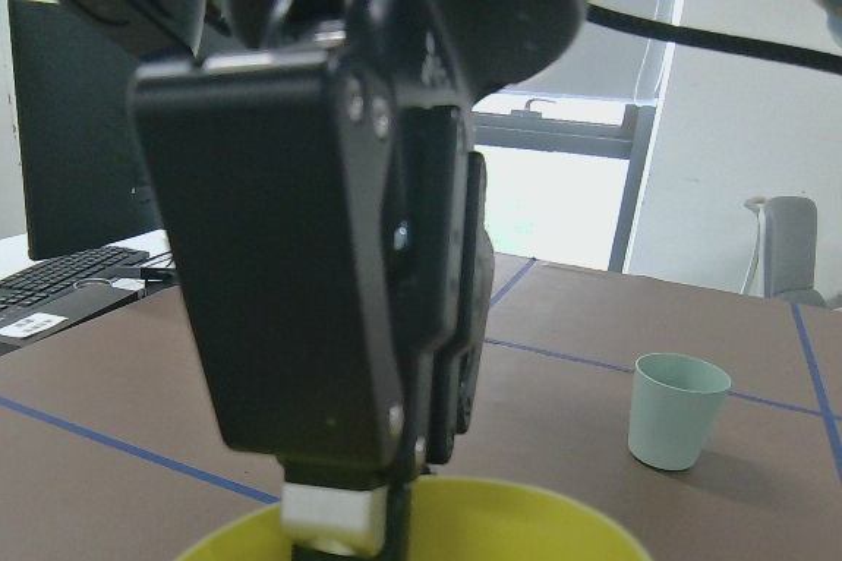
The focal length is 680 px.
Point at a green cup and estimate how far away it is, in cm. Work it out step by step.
Position in the image: (658, 421)
Edge pixels: (671, 469), (685, 357)
Size in pixels = sqrt((685 - 671)**2 + (469 - 357)**2) = 113 px
Actual size ~ 10.1 cm
Depth = focal length * actual size / size in pixels = 680 * 10.1 / 113 = 60.8 cm
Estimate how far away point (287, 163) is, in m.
0.096
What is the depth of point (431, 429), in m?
0.162
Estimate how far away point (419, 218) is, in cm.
12.8
